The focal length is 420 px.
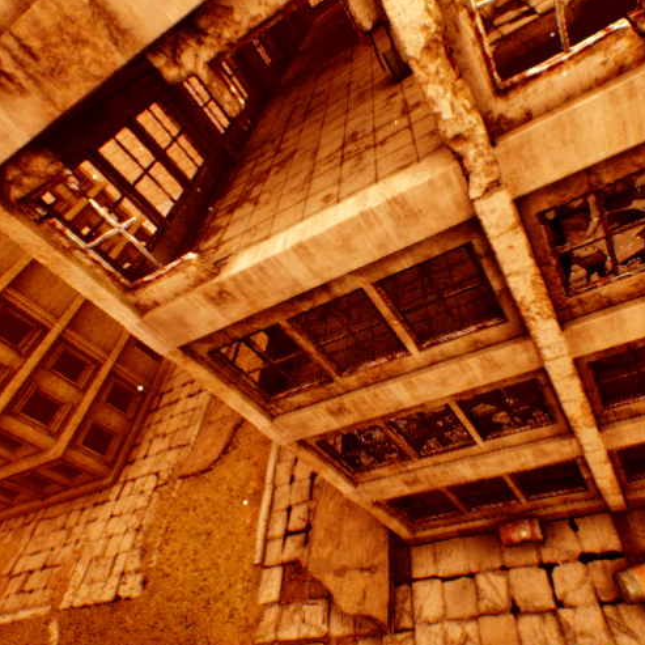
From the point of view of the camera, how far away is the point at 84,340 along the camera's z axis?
23.1m

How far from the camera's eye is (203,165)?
878cm

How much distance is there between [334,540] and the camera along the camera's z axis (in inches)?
489

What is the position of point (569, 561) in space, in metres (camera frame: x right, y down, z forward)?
(5.48, 5.24, 9.31)

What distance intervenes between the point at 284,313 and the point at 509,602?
340 inches

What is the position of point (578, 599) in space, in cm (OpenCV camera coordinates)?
(537, 574, 884)

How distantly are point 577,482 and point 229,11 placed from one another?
37.0 feet

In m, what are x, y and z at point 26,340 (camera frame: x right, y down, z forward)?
(-13.77, 0.74, 20.95)

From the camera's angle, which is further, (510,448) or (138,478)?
(138,478)

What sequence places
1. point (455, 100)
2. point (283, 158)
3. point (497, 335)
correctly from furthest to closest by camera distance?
point (283, 158), point (497, 335), point (455, 100)

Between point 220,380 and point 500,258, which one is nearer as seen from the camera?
point 500,258

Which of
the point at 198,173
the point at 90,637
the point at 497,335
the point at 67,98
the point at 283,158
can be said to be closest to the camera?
the point at 67,98

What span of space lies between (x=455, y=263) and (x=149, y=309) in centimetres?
532

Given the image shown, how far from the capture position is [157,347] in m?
6.48

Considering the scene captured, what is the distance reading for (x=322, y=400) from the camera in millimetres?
7397

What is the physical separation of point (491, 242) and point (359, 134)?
3.08 meters

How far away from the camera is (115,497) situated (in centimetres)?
2144

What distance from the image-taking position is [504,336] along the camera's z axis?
5944 millimetres

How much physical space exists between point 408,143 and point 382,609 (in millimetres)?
10648

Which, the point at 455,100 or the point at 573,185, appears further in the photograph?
the point at 573,185

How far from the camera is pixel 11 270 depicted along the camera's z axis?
69.0 feet

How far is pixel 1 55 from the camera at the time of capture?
3.74m

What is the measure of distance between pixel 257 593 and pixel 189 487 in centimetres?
617
